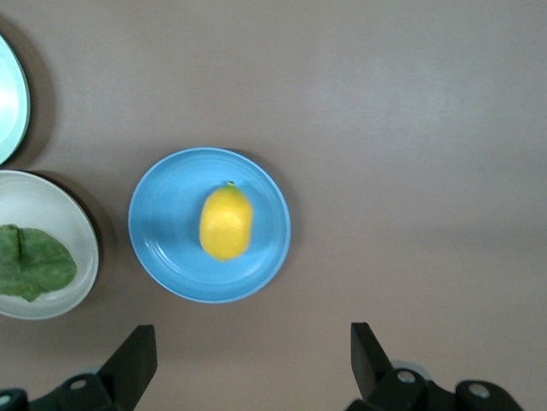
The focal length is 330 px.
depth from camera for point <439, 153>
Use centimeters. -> 40.4 cm
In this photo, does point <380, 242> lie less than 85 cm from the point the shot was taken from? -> yep
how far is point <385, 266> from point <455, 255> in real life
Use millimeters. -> 92 mm
